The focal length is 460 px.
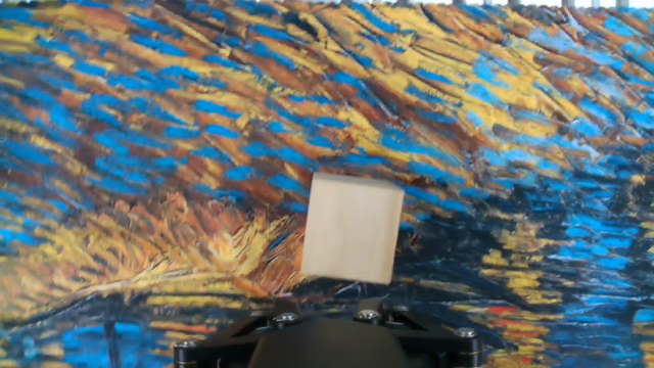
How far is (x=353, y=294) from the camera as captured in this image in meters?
0.365

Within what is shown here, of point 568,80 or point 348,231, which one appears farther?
point 568,80

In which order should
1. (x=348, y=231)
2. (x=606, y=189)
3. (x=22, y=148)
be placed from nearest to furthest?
(x=348, y=231) < (x=22, y=148) < (x=606, y=189)

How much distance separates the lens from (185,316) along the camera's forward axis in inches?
14.14

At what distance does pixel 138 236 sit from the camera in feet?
1.152

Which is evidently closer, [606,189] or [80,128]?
[80,128]

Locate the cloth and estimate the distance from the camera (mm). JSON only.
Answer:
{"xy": [153, 153], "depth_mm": 346}

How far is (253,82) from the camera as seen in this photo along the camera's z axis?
343 mm

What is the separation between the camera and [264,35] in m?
0.339

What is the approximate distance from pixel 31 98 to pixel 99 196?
0.086m

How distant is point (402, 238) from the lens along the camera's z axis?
36.0 centimetres

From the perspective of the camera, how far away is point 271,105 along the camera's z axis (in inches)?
13.58

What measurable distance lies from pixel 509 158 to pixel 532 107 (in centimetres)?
4.2

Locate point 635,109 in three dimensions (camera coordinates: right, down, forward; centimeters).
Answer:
(23.4, -6.2, 35.6)

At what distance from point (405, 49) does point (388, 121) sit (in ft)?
0.176

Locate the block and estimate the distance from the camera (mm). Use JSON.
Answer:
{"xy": [352, 227], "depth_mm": 299}

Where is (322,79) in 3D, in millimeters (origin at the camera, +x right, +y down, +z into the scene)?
(-7, -83, 345)

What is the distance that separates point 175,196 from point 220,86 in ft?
0.294

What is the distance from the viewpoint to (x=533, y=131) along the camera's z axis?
356mm
